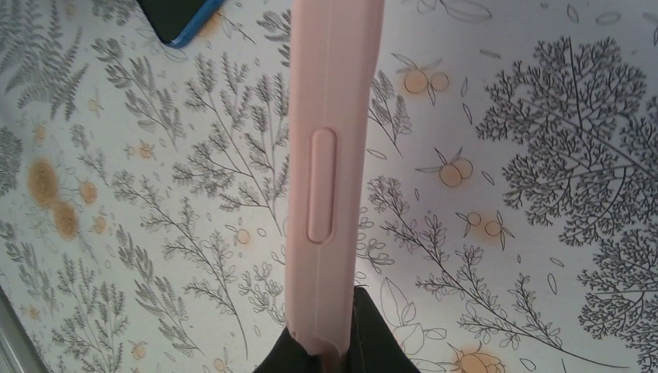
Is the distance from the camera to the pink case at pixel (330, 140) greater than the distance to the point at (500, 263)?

No

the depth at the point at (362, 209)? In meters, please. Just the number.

0.173

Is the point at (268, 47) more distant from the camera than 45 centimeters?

No

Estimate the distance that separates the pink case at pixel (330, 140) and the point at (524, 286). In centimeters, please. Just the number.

13.6

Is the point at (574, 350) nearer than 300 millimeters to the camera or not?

Yes

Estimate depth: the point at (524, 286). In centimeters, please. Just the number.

14.7

